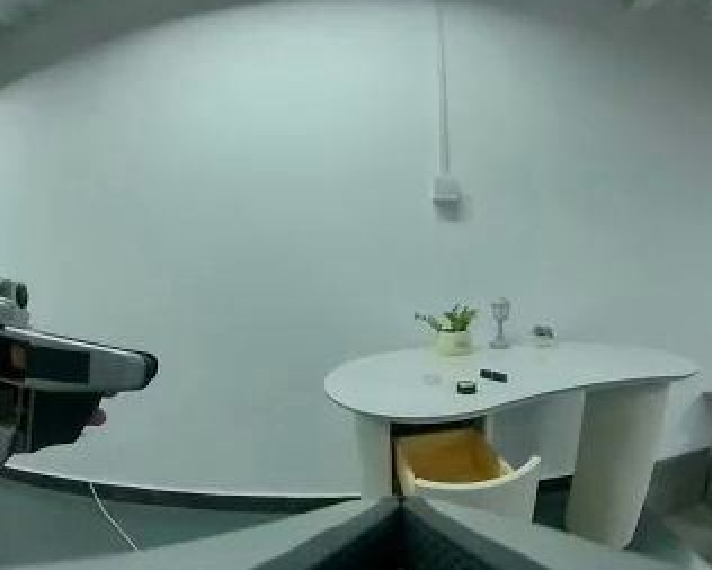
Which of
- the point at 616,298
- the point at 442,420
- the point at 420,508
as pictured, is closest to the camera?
the point at 420,508

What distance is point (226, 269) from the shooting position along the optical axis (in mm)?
1294

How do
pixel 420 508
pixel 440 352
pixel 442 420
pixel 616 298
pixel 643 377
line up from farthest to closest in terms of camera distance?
pixel 616 298 → pixel 440 352 → pixel 643 377 → pixel 442 420 → pixel 420 508

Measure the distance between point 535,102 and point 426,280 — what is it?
34.12 inches

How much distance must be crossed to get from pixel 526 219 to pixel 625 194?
0.509 m

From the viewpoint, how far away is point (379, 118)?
1.245 meters

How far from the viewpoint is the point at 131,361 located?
202 mm

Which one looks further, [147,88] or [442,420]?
[147,88]

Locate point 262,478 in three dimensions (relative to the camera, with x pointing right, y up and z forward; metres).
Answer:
(-0.427, -0.825, 1.324)

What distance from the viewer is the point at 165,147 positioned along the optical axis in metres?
1.293

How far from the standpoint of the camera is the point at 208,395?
1318mm

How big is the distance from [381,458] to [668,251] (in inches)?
61.00

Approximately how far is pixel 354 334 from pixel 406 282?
0.277 m

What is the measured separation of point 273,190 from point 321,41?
63.6 centimetres

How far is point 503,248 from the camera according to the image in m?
1.237

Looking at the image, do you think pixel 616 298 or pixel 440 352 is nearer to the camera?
pixel 440 352

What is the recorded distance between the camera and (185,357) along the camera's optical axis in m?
1.316

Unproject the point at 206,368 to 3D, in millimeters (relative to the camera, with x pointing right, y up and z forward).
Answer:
(-612, -324, 1313)

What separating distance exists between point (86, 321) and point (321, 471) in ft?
4.041

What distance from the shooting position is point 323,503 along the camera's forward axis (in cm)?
131.3

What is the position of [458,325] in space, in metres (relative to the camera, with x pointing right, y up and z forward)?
(0.348, -0.135, 1.115)

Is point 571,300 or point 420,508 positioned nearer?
point 420,508

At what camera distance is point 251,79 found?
1.265 m
